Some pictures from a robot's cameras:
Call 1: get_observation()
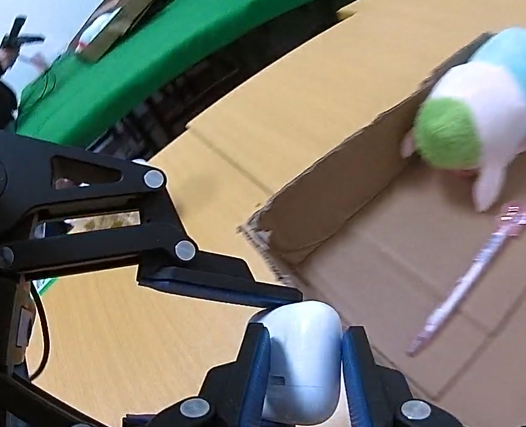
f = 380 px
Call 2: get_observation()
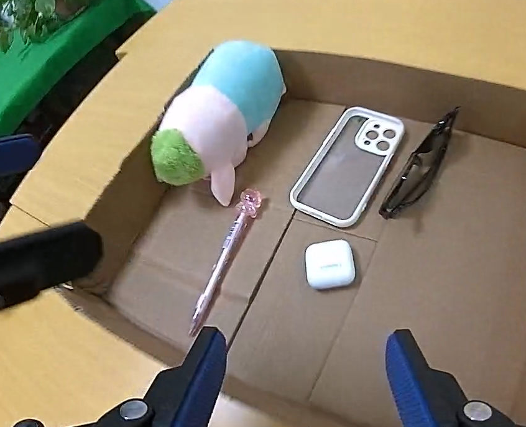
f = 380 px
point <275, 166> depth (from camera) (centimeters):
43.0
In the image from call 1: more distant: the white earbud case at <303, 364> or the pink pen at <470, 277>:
pink pen
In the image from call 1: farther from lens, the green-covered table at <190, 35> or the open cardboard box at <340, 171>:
green-covered table
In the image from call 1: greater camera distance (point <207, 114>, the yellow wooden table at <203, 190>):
point <207, 114>
